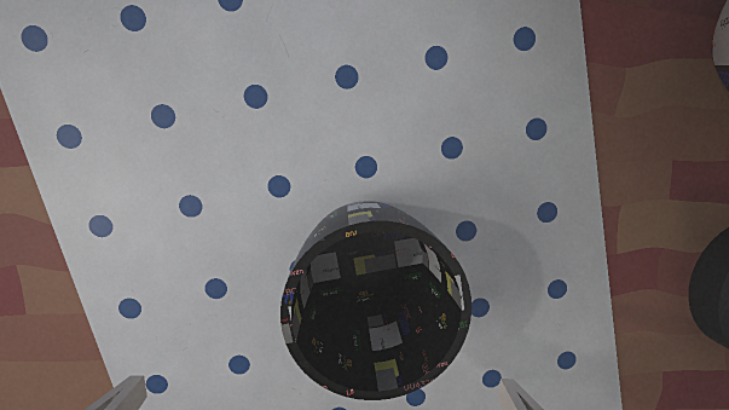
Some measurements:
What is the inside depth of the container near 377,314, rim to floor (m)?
0.058 meters
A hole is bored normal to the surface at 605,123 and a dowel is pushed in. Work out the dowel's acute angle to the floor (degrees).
90°
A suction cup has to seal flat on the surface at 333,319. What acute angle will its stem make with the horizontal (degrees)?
6°
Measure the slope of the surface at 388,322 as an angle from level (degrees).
84°
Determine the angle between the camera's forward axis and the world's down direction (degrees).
12°
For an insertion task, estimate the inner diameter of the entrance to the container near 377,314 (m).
0.071 meters
